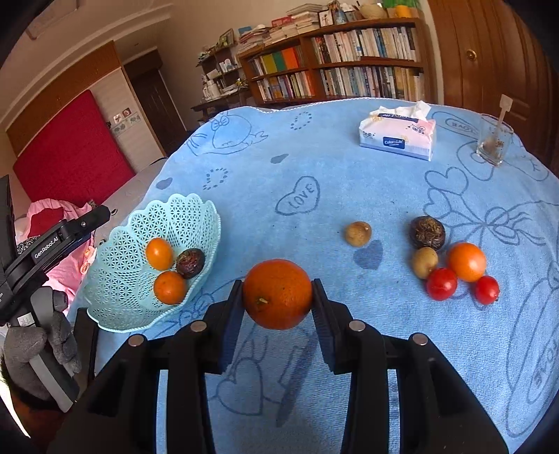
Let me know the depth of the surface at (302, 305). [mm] Looking through the camera, the surface at (302, 305) is about 98 mm away.
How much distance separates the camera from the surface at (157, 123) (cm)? The surface at (157, 123) lies at roughly 425.5 cm from the camera.
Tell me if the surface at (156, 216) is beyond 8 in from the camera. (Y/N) Y
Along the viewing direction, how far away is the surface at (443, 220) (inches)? The distance between the lens and the surface at (443, 220) is 7.6 in.
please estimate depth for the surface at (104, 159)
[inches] The estimated depth of the surface at (104, 159) from the camera is 88.0 in.
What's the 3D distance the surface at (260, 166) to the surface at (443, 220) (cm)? The surface at (443, 220) lies at a distance from the surface at (260, 166) of about 30.5 cm.
